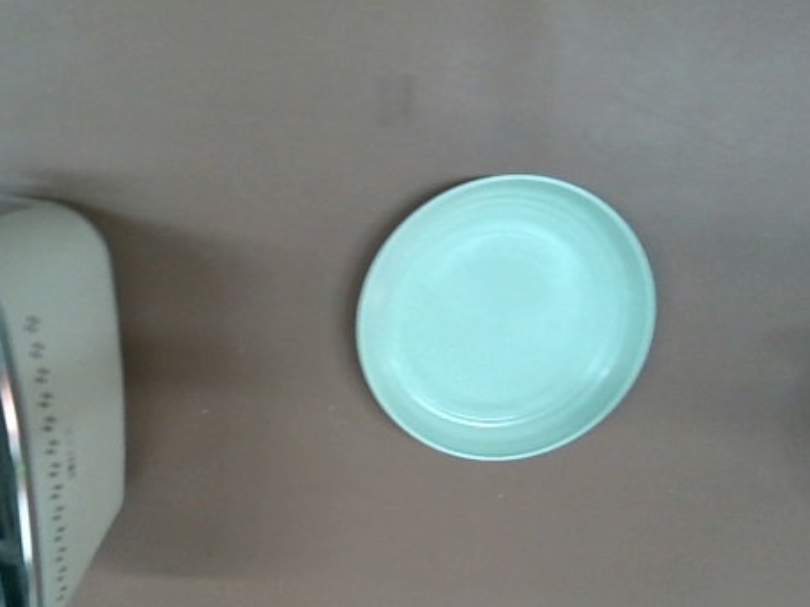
Ignore everything else; how wide is the mint-green plate at (x=508, y=317)? Report lengths in metres.
=> 0.200 meters.
Depth estimate for the mint-green plate at (x=508, y=317), please. Report lengths in metres.
=> 0.479 meters.
